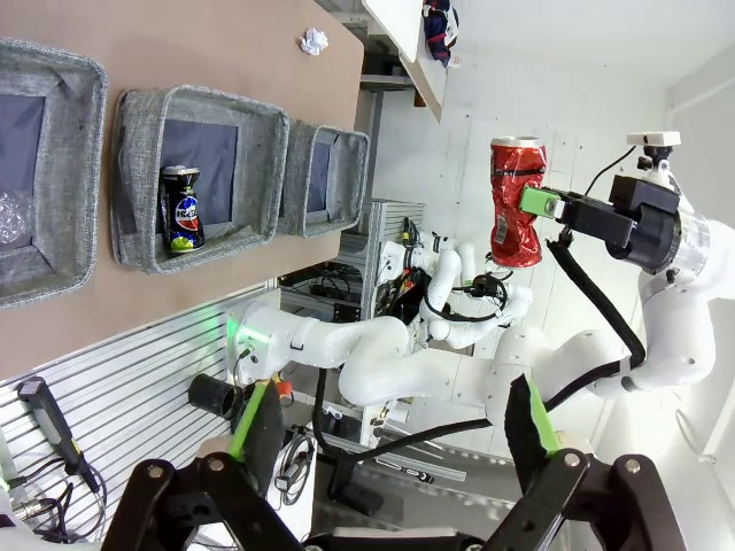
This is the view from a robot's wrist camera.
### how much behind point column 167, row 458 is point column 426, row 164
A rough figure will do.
2.7 m

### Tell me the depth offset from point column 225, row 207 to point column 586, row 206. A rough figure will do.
-0.3 m

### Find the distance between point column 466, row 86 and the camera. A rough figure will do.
3.3 m

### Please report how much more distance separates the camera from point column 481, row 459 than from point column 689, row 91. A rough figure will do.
1.7 m

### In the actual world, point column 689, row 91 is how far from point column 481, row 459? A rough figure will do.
3.8 m

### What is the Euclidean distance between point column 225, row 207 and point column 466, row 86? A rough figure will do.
3.2 m

